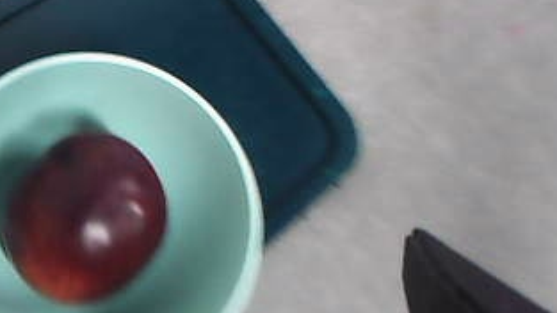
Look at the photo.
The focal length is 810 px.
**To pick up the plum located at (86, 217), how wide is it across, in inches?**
It measures about 2.5 inches.

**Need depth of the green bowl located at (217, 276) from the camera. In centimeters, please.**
Depth: 31.4 centimeters.

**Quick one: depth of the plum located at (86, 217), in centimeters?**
Maybe 29.7 centimeters.

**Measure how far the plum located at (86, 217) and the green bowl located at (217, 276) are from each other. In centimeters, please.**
approx 5.8 centimeters

